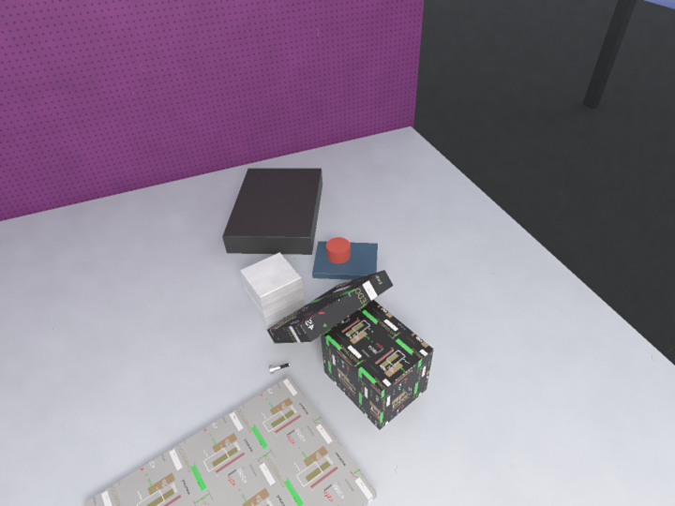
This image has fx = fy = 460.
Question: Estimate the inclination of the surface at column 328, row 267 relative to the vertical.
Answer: 89°

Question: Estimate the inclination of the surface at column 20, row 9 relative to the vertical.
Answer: 0°

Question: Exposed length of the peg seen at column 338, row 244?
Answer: 21mm

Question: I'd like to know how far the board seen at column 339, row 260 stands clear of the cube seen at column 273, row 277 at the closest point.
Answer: 37mm

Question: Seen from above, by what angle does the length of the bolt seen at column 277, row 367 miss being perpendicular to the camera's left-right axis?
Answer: 75°

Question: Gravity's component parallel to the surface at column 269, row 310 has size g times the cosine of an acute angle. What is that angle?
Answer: 0°

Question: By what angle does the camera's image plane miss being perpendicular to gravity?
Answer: 47°

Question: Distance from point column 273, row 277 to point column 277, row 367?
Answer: 115mm

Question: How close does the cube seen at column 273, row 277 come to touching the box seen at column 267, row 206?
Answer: 58mm

